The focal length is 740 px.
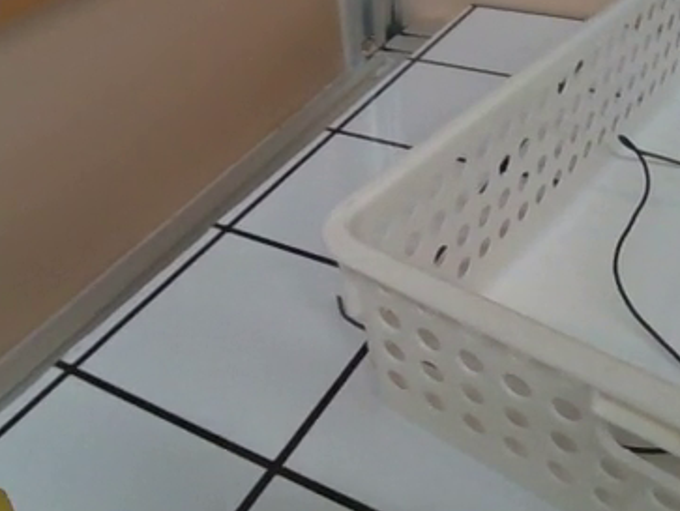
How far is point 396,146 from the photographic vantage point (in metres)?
0.401

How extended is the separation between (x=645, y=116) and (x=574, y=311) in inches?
5.94

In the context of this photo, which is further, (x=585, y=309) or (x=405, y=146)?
(x=405, y=146)

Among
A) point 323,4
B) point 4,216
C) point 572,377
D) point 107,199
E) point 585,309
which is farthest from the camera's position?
point 323,4

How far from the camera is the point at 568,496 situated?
0.712 ft

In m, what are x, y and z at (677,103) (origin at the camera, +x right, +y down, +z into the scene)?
(0.186, -0.084, 0.400)

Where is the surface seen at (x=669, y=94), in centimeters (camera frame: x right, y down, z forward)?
(18.2, -8.9, 40.1)

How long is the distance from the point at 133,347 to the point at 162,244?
14.2cm

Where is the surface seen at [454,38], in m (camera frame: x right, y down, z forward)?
(0.078, -0.148, 0.503)

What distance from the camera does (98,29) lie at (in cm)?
36.9

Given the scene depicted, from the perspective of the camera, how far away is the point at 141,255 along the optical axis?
1.402 ft

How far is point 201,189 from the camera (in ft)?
1.477

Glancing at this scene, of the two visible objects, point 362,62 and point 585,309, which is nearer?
point 585,309

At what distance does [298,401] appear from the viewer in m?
0.271

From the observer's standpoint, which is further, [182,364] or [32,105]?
[32,105]

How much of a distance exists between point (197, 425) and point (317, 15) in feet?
1.159

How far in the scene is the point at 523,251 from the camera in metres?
0.315

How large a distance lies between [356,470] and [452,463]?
0.032 meters

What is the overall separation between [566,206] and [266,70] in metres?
0.238

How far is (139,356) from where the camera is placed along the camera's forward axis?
0.974 feet

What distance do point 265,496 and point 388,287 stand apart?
9.0cm

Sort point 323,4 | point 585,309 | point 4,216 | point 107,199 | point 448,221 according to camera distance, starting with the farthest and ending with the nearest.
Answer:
point 323,4, point 107,199, point 4,216, point 585,309, point 448,221

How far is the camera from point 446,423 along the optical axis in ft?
0.790
